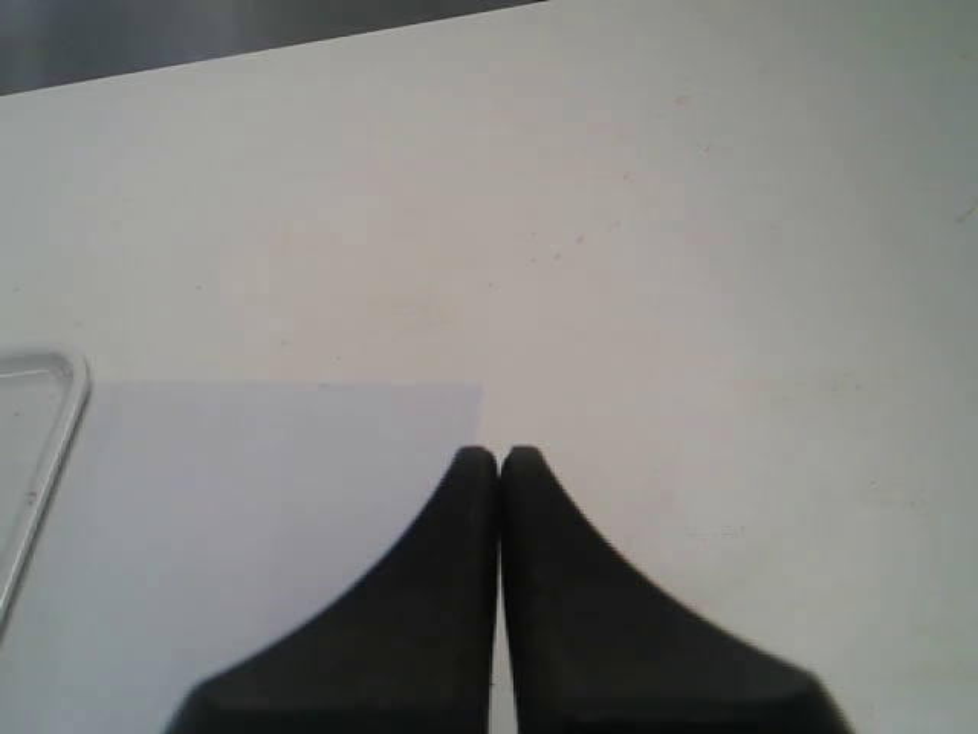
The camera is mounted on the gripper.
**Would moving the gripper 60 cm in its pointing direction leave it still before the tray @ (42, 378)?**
no

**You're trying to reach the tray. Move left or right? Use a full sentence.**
The tray lies to the gripper's left.

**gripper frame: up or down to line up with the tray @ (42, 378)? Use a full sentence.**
You'd move down.

